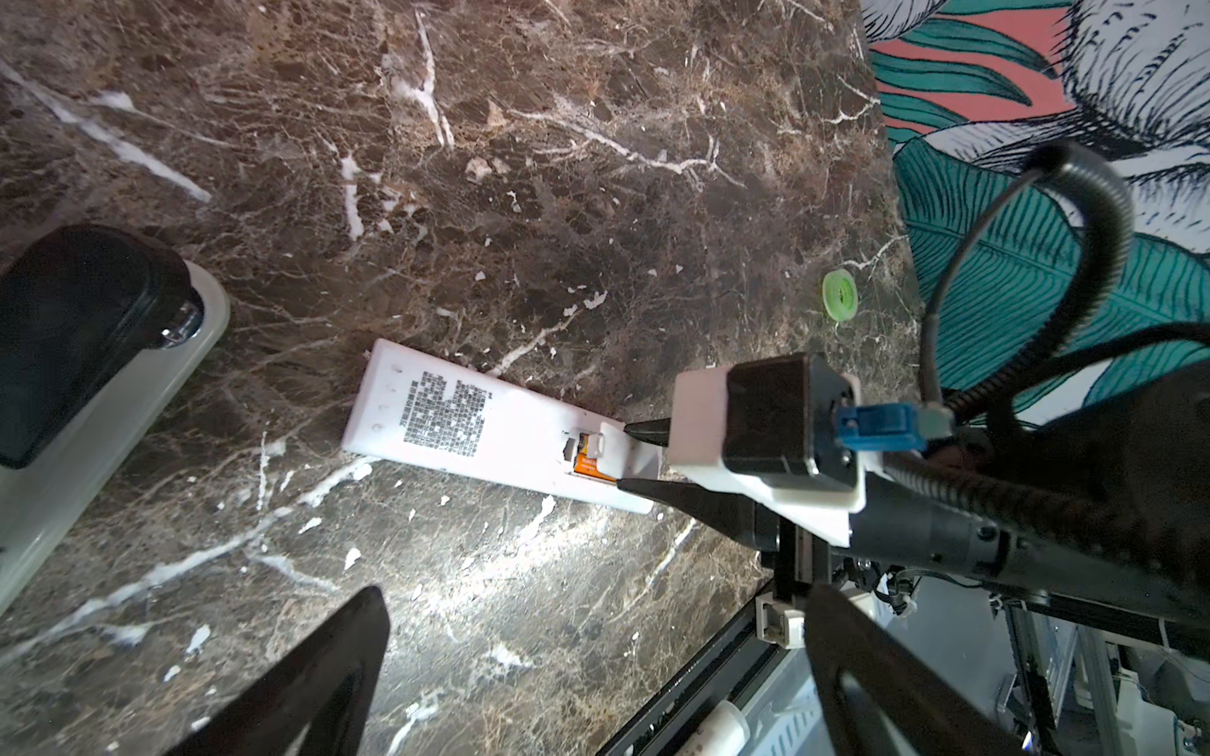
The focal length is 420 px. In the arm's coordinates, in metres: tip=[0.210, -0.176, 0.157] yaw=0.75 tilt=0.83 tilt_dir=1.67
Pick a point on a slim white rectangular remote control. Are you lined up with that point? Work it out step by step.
Slim white rectangular remote control: at (457, 424)
Where the gripper would land if lowered straight down: (425, 513)
Error right in the image ~ 0.008 m
Error up in the image ~ 0.042 m
Image right, in the arm's axes = (cos(yaw), sin(yaw)) = (cos(0.75), sin(0.75)) = (0.732, 0.682)
Image up, in the arm's axes = (-sin(yaw), cos(yaw)) = (-0.682, 0.732)
Move = error right * image right + error up * image up = 0.008 * (0.732, 0.682) + 0.042 * (-0.682, 0.732) = (-0.023, 0.036) m
Target = tip + move = (0.210, -0.176) + (-0.023, 0.036) = (0.187, -0.140) m
Length of the move = sqrt((-0.023)**2 + 0.036**2) = 0.043 m
Lined up (within 0.02 m)? 0.043 >= 0.02, so no
